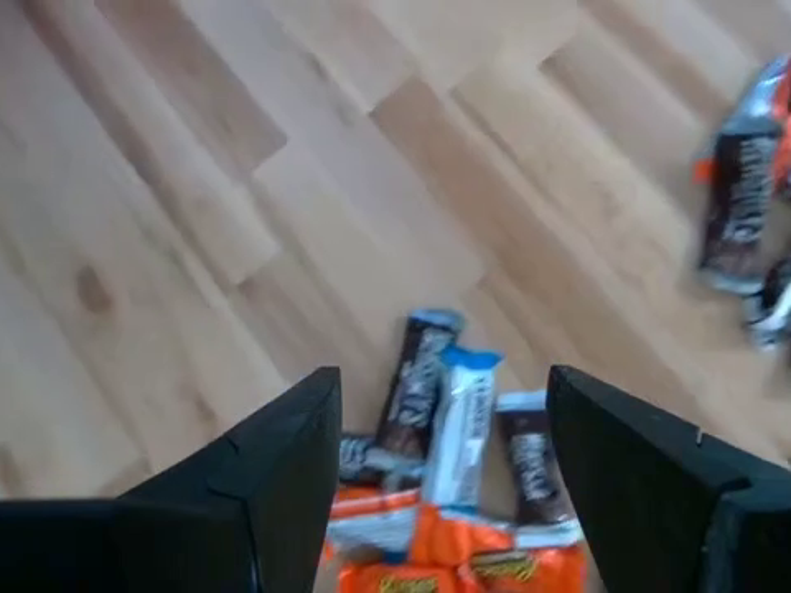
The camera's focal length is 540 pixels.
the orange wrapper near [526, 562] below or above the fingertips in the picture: below
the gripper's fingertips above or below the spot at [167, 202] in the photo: below
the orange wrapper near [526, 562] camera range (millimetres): 256
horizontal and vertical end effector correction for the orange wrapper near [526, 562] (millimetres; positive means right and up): [49, -153]
